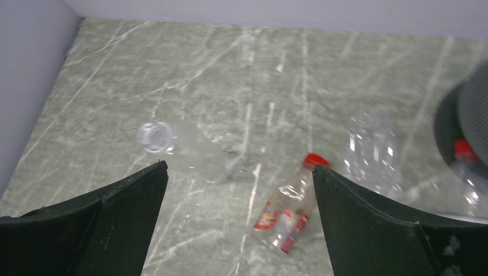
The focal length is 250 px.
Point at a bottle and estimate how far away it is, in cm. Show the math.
Position in the image: (290, 206)
Endpoints: (266, 246), (320, 157)
Size in pixels = sqrt((320 - 266)^2 + (246 - 157)^2) = 104 px
True size: about 14.6 cm
Distance = focal length * true size / size in pixels = 250 * 14.6 / 104 = 35.1 cm
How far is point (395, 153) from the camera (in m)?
0.38
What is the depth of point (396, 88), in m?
0.41
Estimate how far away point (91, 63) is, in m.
0.56
